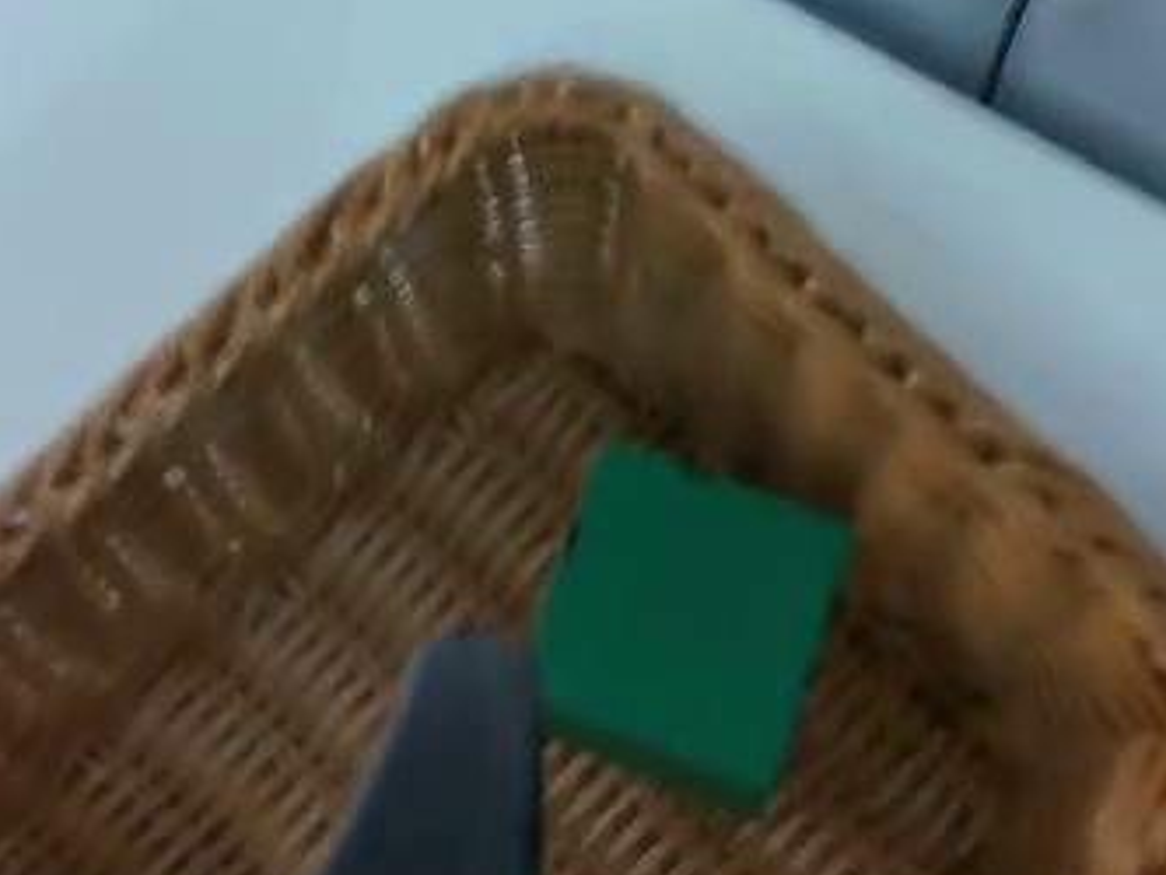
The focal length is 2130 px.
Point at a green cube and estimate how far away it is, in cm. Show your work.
Position in the image: (695, 621)
Edges: (549, 582), (810, 675)
Span in pixels = √((810 − 549)² + (675 − 582)²) = 277 px
True span ≈ 4.8 cm
Depth = focal length × true span ÷ span in pixels = 2130 × 4.8 ÷ 277 = 36.9 cm
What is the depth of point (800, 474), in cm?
42.3
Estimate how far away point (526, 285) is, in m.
0.440
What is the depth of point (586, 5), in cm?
49.1
